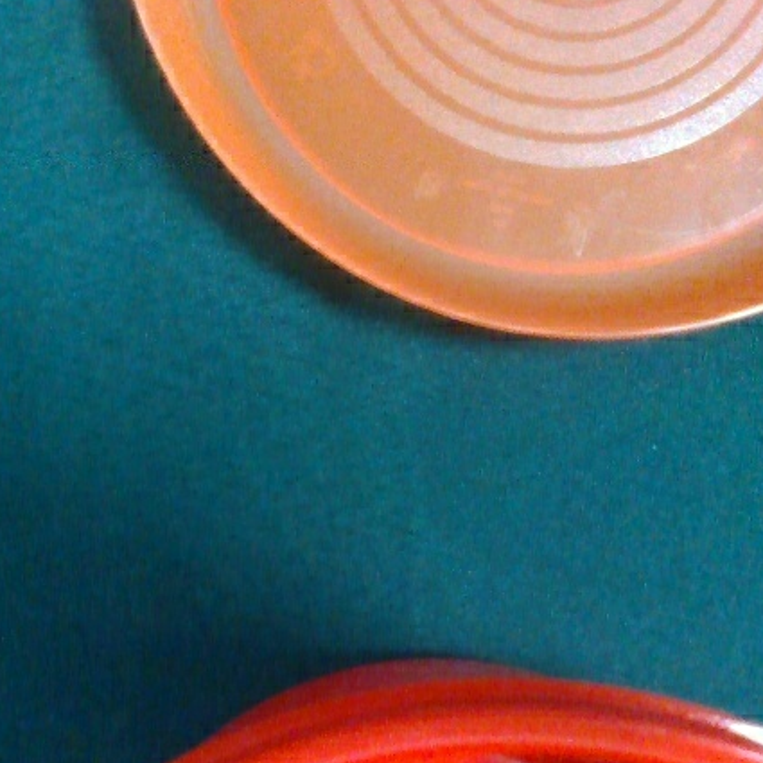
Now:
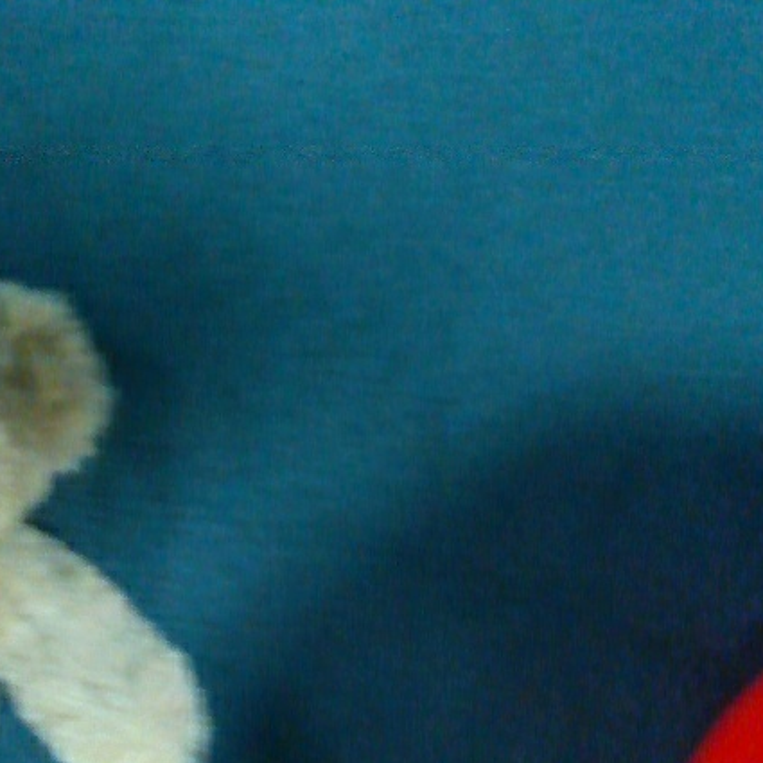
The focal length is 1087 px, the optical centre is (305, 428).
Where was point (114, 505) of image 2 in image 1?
out of view
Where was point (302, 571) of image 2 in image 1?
out of view
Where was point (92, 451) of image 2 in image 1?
out of view
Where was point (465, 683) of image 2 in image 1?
out of view
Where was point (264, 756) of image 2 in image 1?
out of view
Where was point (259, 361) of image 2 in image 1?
out of view
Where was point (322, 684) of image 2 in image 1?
out of view
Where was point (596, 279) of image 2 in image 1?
out of view
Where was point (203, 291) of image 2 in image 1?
out of view
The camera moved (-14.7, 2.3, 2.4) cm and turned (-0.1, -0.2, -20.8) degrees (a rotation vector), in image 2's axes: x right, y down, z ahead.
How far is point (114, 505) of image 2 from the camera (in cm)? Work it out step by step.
Match in image 1: out of view, so can't triangulate
Estimated depth ≈ 20.8 cm
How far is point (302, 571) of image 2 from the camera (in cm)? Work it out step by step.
Match in image 1: out of view, so can't triangulate
Estimated depth ≈ 20.7 cm
